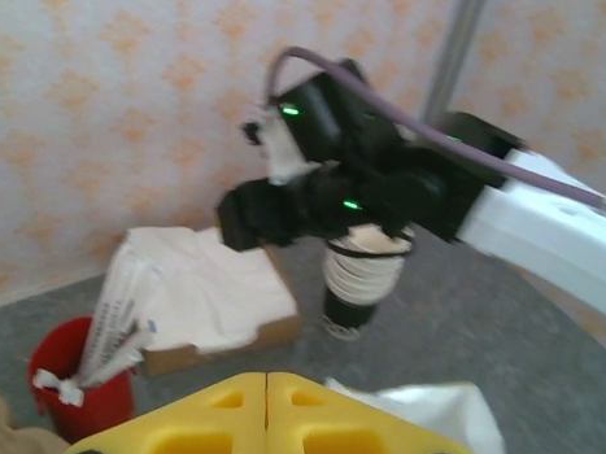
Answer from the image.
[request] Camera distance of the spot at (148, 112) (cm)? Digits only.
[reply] 65.0
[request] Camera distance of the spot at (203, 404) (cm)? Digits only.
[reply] 7.7
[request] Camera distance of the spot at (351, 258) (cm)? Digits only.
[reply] 60.4
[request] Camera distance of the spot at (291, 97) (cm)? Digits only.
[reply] 37.4
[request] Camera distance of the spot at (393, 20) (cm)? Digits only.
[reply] 79.0
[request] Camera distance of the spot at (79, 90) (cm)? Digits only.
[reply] 57.9
